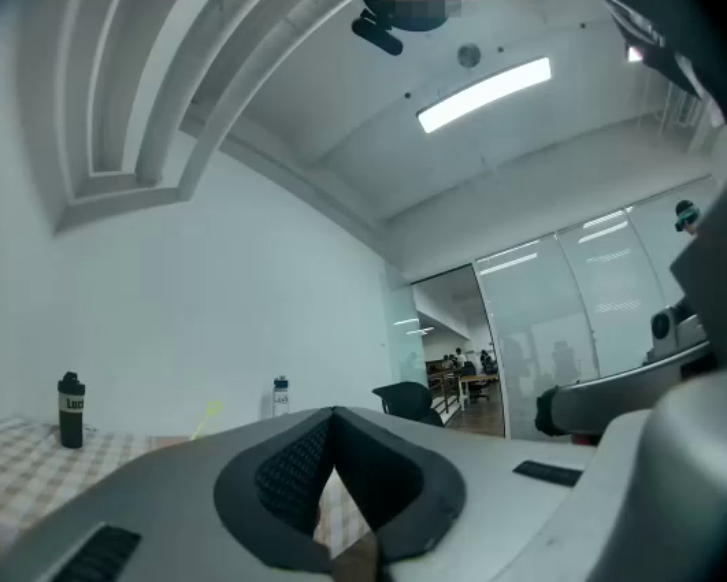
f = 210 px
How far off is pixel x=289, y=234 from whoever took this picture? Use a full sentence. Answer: The photo places pixel x=289, y=234 at a depth of 1.41 m.
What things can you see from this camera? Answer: I can see two bottles, a checked tablecloth, a black chair, glass partitions, a ceiling light and parts of a robot.
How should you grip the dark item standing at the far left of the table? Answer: Around its body, keeping it upright
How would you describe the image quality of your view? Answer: The view is wide-angle and strongly curved, with a cool tint and slightly soft detail.
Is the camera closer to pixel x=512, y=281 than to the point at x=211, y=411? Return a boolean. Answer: false
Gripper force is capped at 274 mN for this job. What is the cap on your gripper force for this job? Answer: 274 mN
